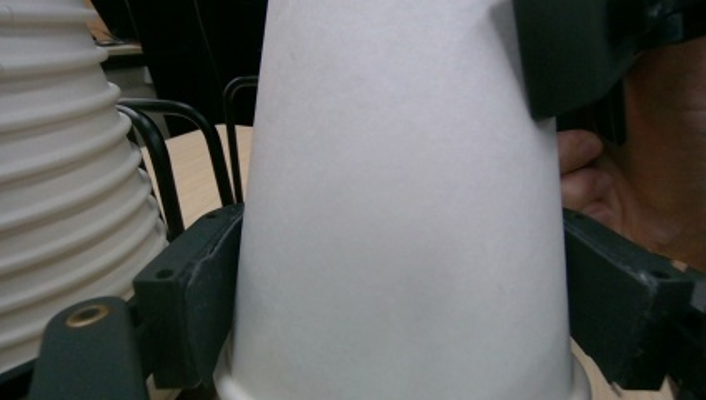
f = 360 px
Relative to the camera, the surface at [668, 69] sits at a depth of 0.122 metres.
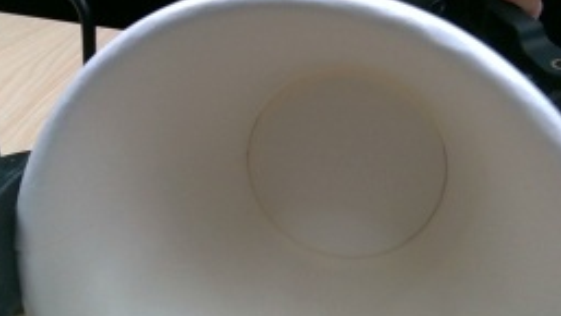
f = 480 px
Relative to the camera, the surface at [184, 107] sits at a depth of 0.074 metres.
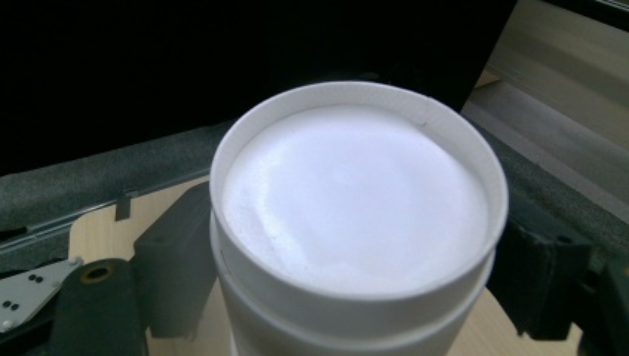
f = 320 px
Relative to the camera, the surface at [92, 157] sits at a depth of 1.554 metres.
